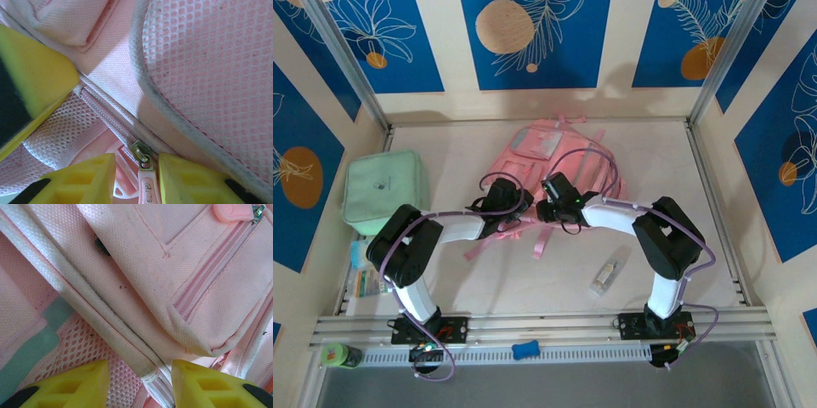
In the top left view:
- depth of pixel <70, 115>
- 10.4 centimetres
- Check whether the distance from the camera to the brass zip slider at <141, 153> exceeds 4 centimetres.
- yes
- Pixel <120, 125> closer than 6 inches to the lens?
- yes
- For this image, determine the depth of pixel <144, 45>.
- 6.5 centimetres
